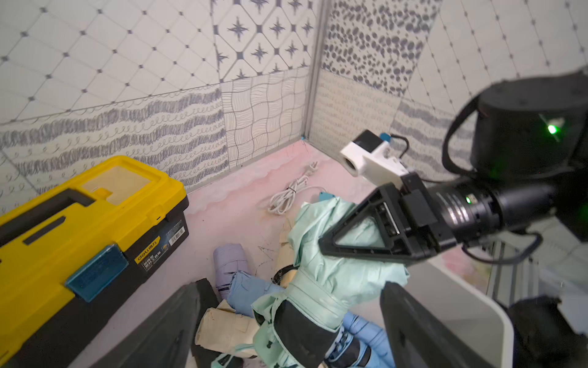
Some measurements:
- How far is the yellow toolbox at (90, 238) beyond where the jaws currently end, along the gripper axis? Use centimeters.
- Counting only the direction the gripper points, the yellow toolbox at (90, 238) is ahead of the jaw tips by 16.5 centimeters.
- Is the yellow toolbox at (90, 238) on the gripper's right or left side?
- In this image, the yellow toolbox at (90, 238) sits on the gripper's left.
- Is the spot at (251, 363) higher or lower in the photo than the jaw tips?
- In the photo, the spot at (251, 363) appears lower than the jaw tips.
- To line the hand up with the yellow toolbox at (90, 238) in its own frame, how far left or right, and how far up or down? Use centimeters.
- Aligning the claw with the yellow toolbox at (90, 238) in the tool frame takes 28.5 centimeters to the left and 11.6 centimeters down.
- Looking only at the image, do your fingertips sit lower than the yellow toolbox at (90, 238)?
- Yes.
